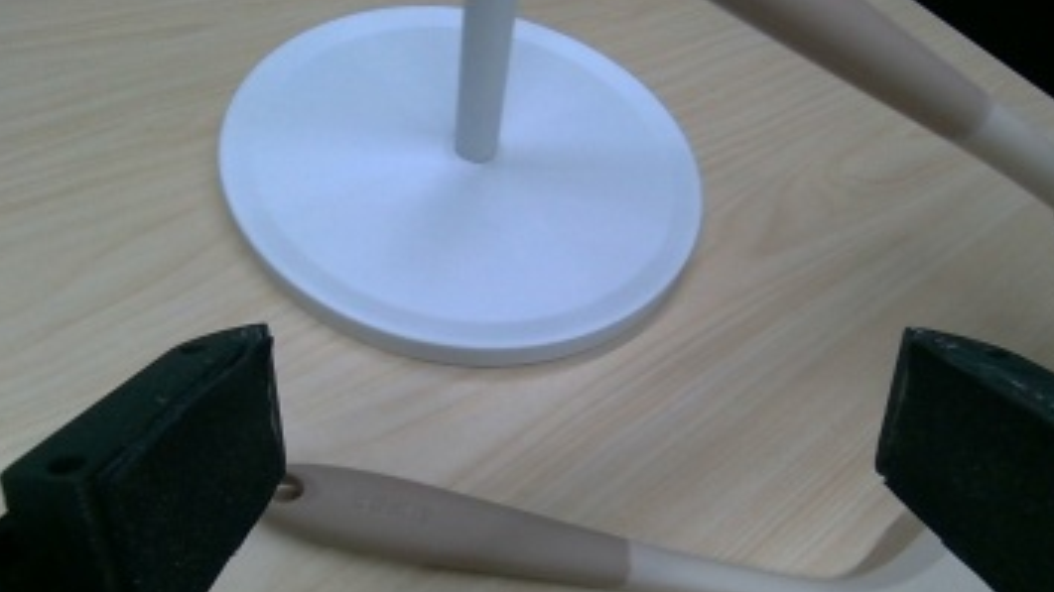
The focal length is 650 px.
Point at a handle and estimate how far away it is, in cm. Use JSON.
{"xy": [394, 519], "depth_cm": 19.2}
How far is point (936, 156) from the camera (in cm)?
36.9
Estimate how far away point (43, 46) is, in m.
0.287
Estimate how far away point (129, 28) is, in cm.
30.3
